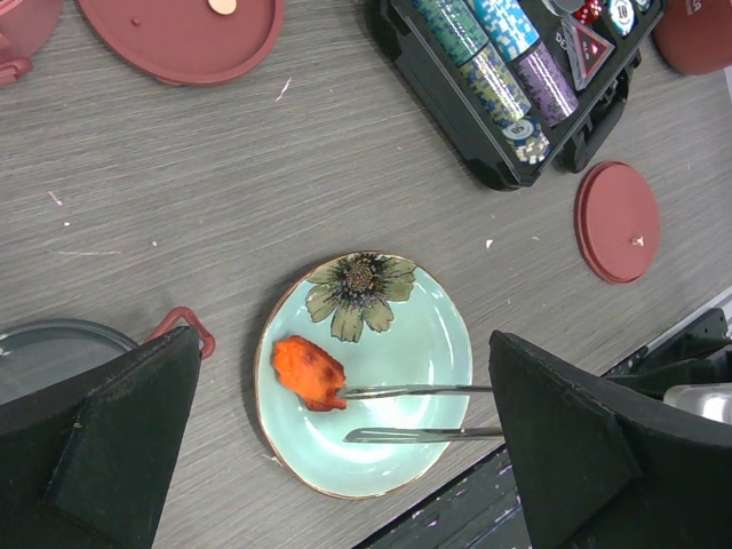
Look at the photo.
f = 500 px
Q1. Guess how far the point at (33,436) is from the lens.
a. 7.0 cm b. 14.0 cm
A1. a

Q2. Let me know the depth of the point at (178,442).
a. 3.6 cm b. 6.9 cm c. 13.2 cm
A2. c

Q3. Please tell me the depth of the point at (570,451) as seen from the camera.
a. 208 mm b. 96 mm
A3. b

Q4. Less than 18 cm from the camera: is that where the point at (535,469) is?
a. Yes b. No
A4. a

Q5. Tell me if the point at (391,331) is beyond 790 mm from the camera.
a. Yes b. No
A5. b

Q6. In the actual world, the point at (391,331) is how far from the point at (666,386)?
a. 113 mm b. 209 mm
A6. b

